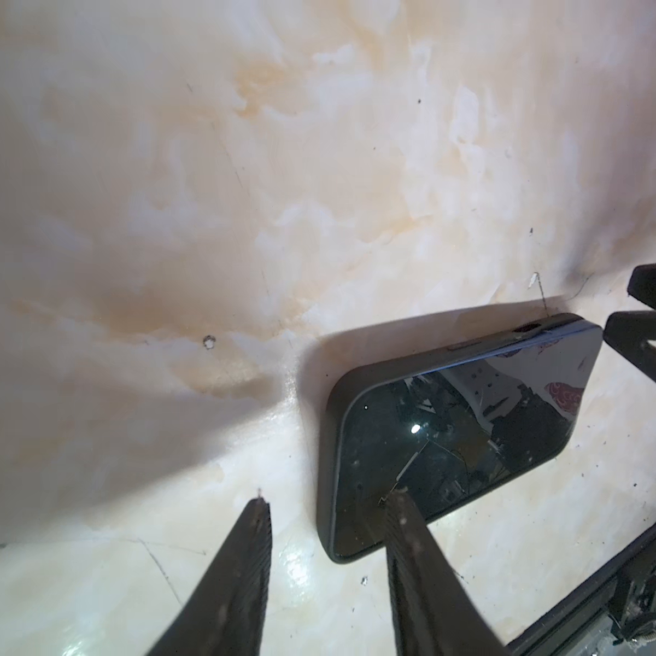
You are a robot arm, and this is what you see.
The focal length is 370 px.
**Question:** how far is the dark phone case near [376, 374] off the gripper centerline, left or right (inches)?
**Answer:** 0.7 right

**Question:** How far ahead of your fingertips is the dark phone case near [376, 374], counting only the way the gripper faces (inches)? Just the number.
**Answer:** 1.4

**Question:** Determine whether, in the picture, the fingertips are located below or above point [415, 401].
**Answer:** below

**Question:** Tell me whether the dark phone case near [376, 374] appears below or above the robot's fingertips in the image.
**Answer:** above

